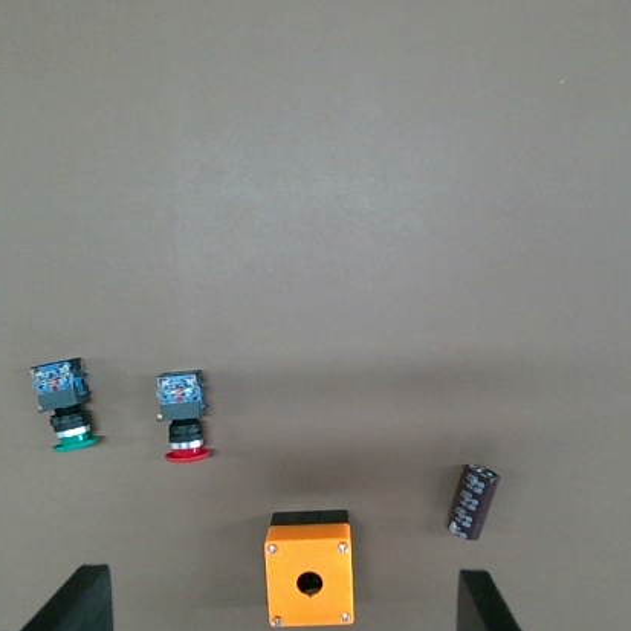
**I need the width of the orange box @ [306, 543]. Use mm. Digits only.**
72

